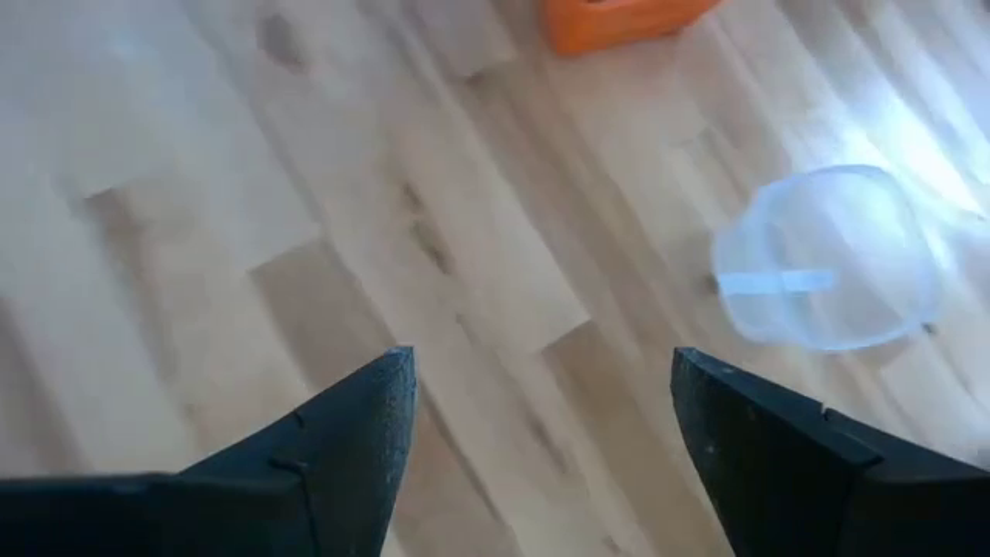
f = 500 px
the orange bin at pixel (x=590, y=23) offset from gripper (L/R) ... right: 3.3 centimeters
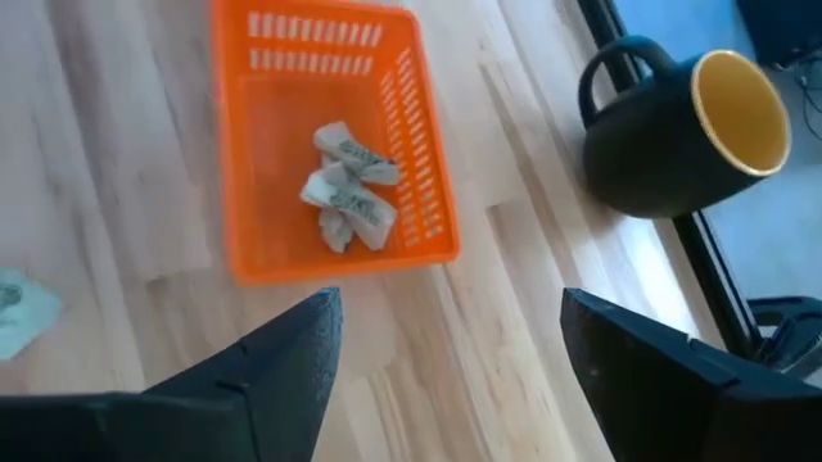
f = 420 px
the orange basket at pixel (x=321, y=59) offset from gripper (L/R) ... left: 7.0 centimeters
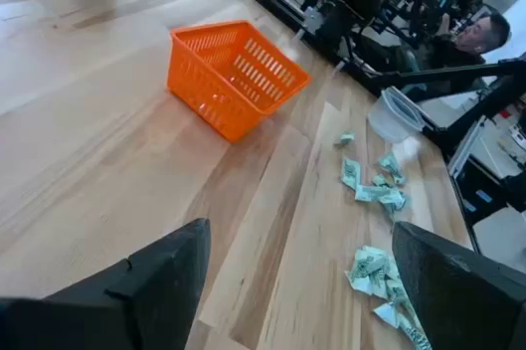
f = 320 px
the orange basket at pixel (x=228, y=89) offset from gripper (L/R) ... left: 5.5 centimeters
